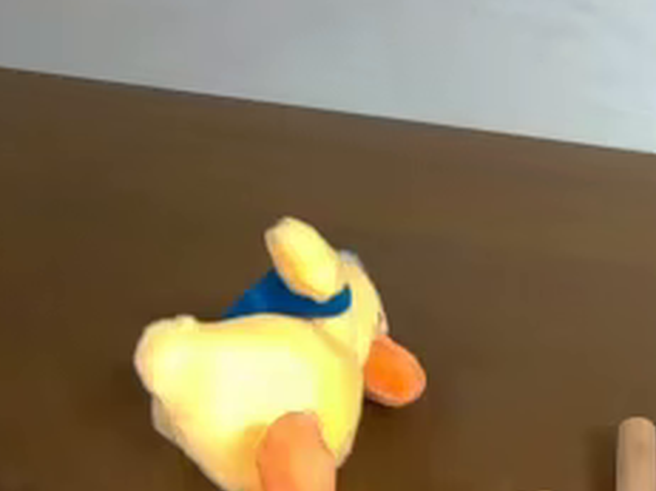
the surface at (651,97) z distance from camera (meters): 0.574
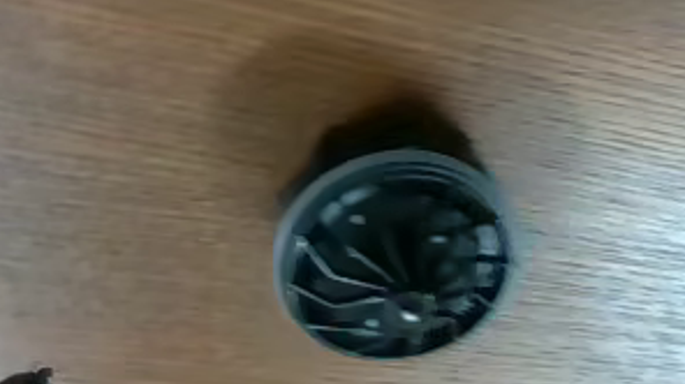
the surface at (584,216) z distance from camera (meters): 0.179
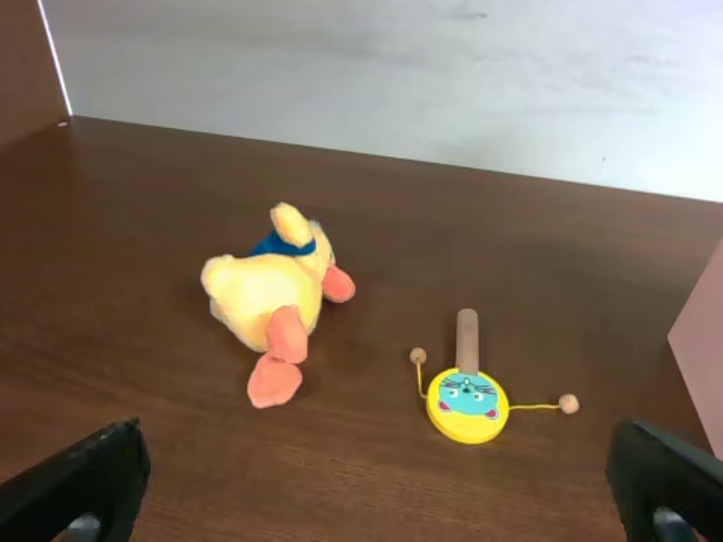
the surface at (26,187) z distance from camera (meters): 0.514
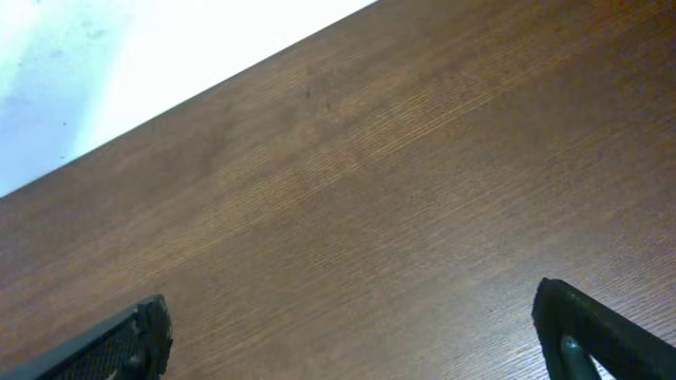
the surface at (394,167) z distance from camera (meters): 0.324
